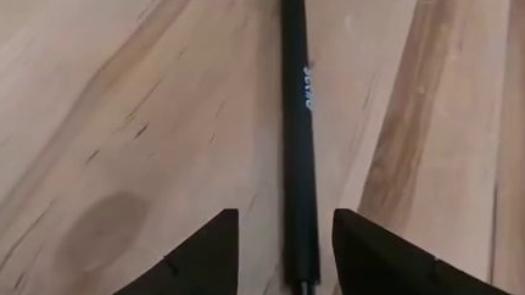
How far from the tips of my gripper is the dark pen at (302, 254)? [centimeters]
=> 1.0 centimeters
